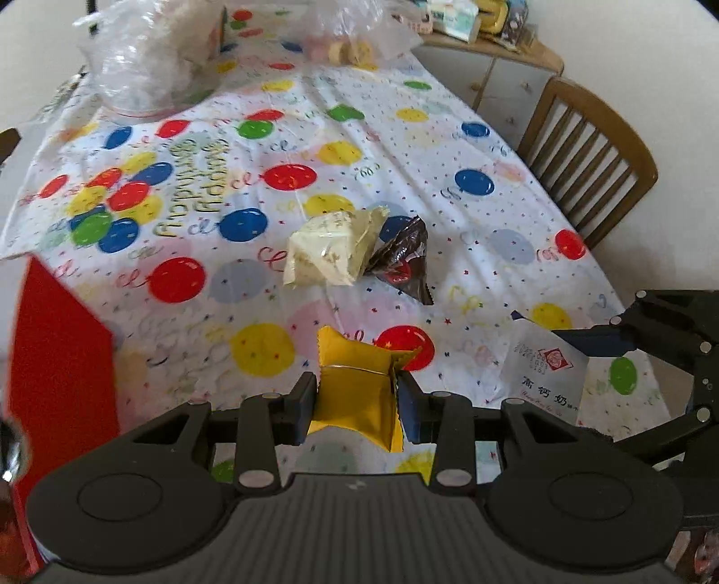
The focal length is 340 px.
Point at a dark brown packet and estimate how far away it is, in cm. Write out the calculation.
Pixel: (405, 261)
Endpoints: (397, 289), (427, 232)
Size in the image = sqrt((427 - 397)^2 + (289 - 232)^2) = 64 px
Physical size ≈ 4.6 cm
Depth = focal length * physical size / size in the image = 340 * 4.6 / 64 = 24.4 cm
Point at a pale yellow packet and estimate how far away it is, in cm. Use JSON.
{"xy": [328, 247], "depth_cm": 20.8}
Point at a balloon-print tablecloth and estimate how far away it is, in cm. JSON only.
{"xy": [494, 148], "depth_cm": 37.2}
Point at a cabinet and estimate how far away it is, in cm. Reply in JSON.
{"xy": [503, 77], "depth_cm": 67.6}
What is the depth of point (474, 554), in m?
0.040
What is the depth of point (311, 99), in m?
0.374
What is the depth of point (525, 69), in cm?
66.3
